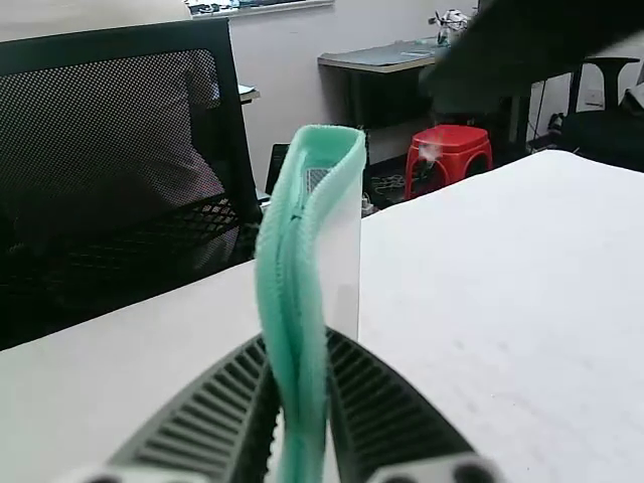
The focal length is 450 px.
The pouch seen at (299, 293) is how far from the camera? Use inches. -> 4.5 inches
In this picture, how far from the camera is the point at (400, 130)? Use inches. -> 96.7 inches
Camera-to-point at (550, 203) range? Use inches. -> 21.3 inches
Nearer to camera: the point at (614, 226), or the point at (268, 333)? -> the point at (268, 333)
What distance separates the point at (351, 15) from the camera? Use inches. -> 87.4 inches
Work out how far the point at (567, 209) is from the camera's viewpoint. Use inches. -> 20.6 inches
